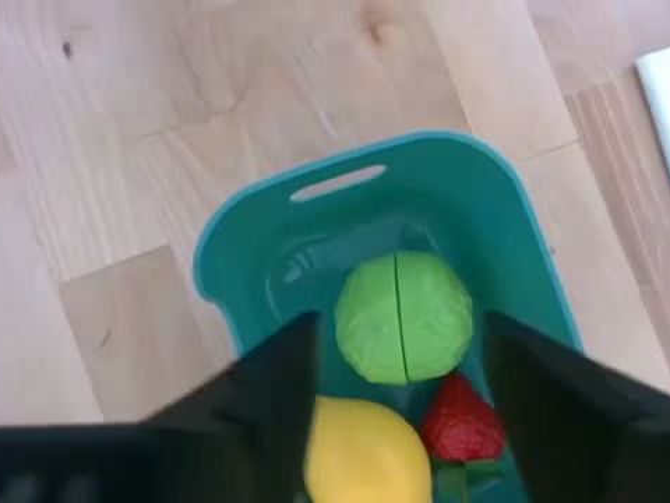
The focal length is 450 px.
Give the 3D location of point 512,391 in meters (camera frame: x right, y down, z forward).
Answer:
(0.035, 0.028, 0.086)

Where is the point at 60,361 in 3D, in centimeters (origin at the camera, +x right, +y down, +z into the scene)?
(-11.0, 4.4, 18.8)

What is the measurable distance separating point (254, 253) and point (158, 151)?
6.5 centimetres

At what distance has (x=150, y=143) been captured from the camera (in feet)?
0.642

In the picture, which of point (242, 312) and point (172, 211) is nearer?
point (242, 312)

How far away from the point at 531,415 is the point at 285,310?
124 mm

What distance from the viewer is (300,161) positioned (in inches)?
7.72

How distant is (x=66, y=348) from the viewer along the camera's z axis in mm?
188

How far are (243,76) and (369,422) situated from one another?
0.496ft

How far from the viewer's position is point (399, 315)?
0.157 meters

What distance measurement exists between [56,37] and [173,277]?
114mm

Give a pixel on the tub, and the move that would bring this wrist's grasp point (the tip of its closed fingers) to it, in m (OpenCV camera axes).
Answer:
(214, 266), offset (-0.055, -0.016, 0.036)

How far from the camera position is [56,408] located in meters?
0.186

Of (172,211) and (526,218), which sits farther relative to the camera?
(172,211)

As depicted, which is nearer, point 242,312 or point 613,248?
point 242,312

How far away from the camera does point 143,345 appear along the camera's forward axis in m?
0.189

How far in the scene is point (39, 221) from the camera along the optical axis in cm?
19.2

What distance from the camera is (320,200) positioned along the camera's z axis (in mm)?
168
